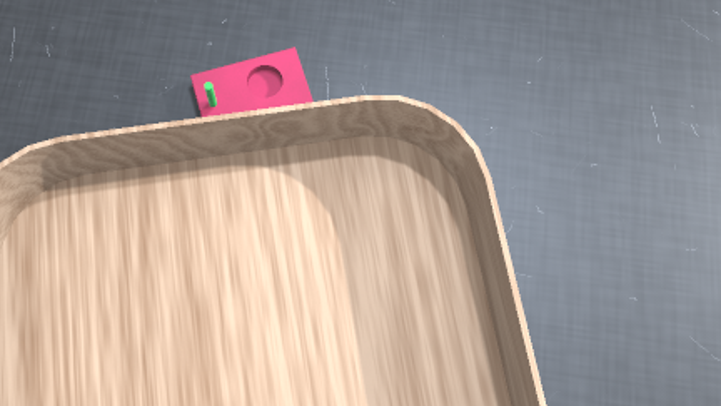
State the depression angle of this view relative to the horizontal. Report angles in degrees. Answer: 72
